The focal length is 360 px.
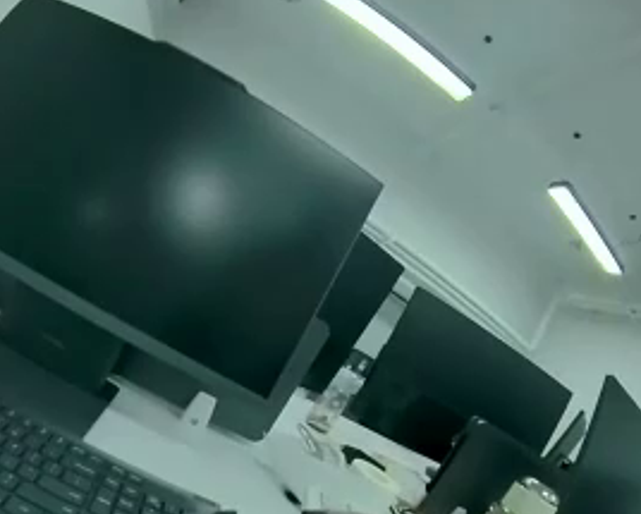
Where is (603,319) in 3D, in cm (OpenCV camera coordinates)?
(287.6, 49.8, 322.1)

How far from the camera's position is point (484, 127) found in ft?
9.727

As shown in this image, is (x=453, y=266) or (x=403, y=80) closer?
(x=403, y=80)

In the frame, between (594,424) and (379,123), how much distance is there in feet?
10.349

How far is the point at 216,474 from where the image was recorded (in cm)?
38.5

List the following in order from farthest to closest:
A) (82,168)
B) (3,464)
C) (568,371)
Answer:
(568,371)
(82,168)
(3,464)

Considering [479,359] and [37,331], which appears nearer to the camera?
[37,331]

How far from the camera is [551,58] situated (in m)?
2.218

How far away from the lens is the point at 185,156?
1.232 feet

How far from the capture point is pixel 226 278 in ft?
1.221

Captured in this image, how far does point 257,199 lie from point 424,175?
323.1 cm

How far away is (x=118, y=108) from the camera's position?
358 mm

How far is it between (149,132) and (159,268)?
0.152 metres

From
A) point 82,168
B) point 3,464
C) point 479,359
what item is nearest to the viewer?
point 3,464

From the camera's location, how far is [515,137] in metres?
2.874

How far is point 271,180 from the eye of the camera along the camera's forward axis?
40.5cm

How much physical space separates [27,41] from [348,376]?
35.07 inches

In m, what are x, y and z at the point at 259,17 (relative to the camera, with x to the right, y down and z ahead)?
(-0.476, -2.153, 3.021)

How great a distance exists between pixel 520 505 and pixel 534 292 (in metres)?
3.840

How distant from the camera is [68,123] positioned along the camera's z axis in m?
0.336

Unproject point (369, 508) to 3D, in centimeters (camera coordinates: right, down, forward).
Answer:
(7.2, 31.1, 38.7)

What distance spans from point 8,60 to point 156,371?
1.521 feet

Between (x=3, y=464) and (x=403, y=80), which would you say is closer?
(x=3, y=464)
